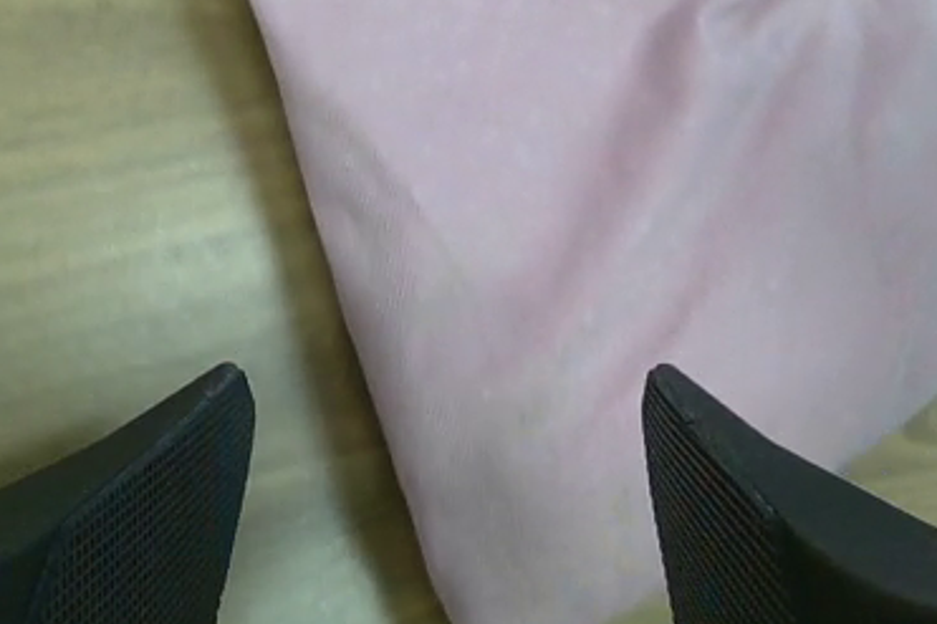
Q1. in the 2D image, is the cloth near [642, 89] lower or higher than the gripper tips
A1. In the 2D image, the cloth near [642, 89] appears higher than the gripper tips.

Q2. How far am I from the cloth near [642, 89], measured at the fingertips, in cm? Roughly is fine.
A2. 11 centimetres away.

